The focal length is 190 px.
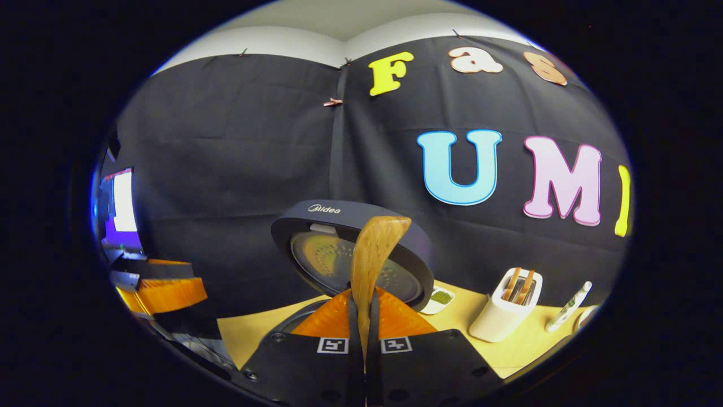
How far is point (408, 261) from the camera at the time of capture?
0.141 metres

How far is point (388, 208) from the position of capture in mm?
763

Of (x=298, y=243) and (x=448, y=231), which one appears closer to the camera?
(x=298, y=243)

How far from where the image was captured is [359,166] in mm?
809

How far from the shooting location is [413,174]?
68.7cm

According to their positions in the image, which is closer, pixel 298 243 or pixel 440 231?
pixel 298 243

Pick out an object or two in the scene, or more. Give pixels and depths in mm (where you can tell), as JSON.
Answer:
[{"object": "lit monitor", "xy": [117, 210]}, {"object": "white chopstick holder", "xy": [502, 316]}, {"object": "lid", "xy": [322, 257], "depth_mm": 246}, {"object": "wooden spoon", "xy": [373, 257], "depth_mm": 108}, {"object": "white tube", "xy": [567, 315]}]

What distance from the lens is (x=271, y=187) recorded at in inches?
36.12

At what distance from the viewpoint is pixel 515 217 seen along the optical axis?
460 mm

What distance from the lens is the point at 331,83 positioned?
0.898 m

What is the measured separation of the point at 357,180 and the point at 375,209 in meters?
0.687

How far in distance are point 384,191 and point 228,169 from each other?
2.506 ft

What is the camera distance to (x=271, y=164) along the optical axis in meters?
0.861

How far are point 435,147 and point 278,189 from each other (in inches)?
32.50

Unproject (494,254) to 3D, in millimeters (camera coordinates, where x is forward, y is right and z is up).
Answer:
(521, 490, -196)

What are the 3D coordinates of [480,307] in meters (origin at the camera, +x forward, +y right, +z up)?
(0.415, 0.392, -0.371)

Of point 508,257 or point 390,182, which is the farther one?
point 390,182

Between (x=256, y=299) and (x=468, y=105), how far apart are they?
1.604 metres
